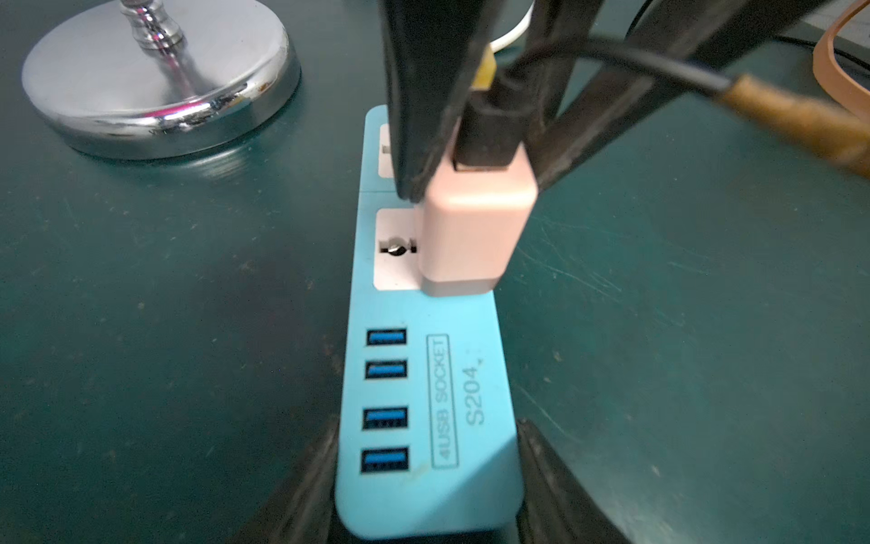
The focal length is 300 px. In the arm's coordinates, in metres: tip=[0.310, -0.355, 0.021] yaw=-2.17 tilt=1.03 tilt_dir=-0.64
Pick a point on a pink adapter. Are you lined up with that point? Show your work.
Pink adapter: pixel (471, 235)
Spot straight below the gripper: (431, 438)
Gap right in the picture ~ 0.007 m
Gap up in the picture ~ 0.039 m
Picture right, in the arm's axes = (cos(yaw), sin(yaw)) = (cos(-2.17), sin(-2.17)) = (-0.564, -0.826)
Picture up, in the arm's axes = (-sin(yaw), cos(yaw)) = (0.826, -0.564)
Move = gap right * picture right + gap up * picture up = 0.007 * (-0.564, -0.826) + 0.039 * (0.826, -0.564) = (0.028, -0.028) m
Goal = tip + move = (0.310, -0.355) + (0.028, -0.028) = (0.338, -0.383) m
Distance to move = sqrt(0.028**2 + (-0.028)**2) = 0.040 m
Lined up (within 0.02 m)? 0.040 >= 0.02, so no
